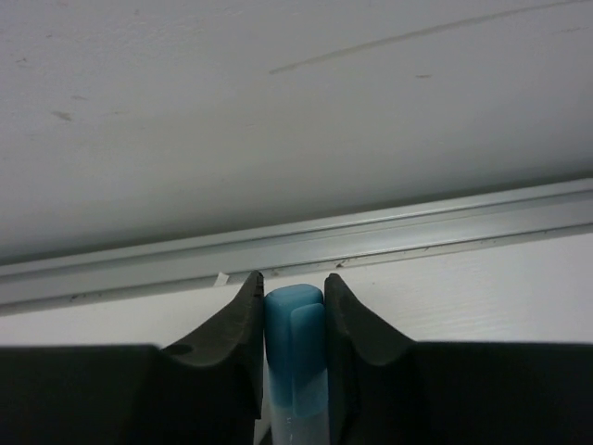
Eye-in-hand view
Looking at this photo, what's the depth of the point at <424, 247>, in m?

About 0.306 m.

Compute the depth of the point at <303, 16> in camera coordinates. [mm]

About 174 mm.

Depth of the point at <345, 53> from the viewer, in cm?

About 19.5 cm.

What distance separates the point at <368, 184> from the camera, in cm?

About 30.9 cm.

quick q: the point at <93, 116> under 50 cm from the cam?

Yes.

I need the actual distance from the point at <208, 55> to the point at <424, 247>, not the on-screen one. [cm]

About 22.1 cm.

